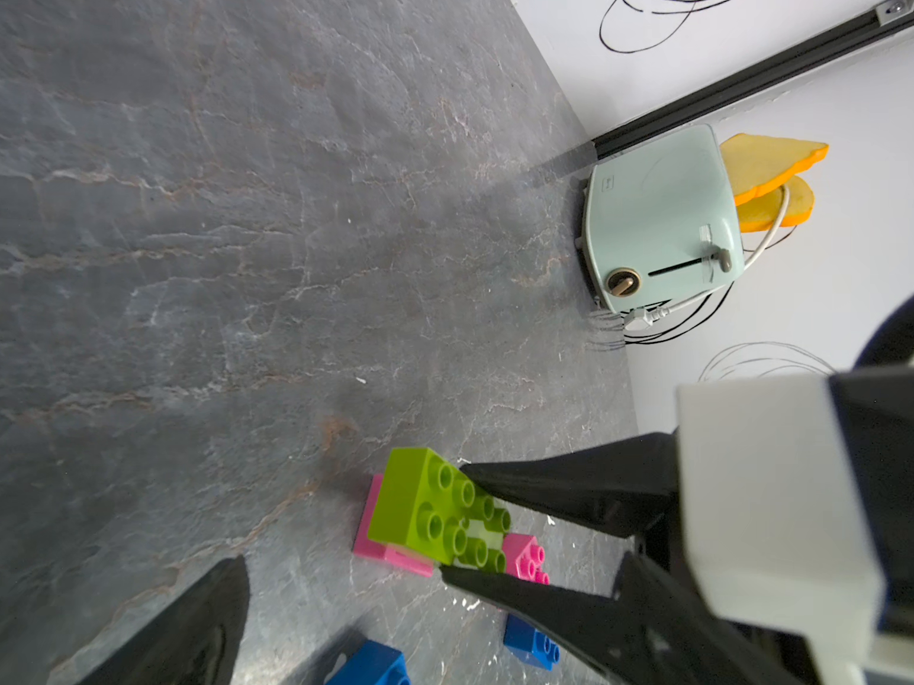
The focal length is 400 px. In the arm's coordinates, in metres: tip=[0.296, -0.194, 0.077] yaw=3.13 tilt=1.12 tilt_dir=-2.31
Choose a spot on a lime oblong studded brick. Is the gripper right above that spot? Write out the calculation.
Lime oblong studded brick: pixel (428, 506)
Spot straight below the gripper: (264, 542)
Gap right in the picture: about 0.034 m
Gap up in the picture: about 0.010 m
Picture right, in the arm's axes = (cos(yaw), sin(yaw)) = (cos(3.13), sin(3.13)) = (-1.000, 0.012)
Picture up, in the arm's axes = (-sin(yaw), cos(yaw)) = (-0.012, -1.000)
Move = gap right * picture right + gap up * picture up = 0.034 * (-1.000, 0.012) + 0.010 * (-0.012, -1.000) = (-0.034, -0.010) m
New position = tip + move = (0.296, -0.194) + (-0.034, -0.010) = (0.262, -0.204) m
Length of the move = sqrt((-0.034)^2 + (-0.010)^2) = 0.035 m
Lined up (within 0.02 m)? 0.035 >= 0.02, so no
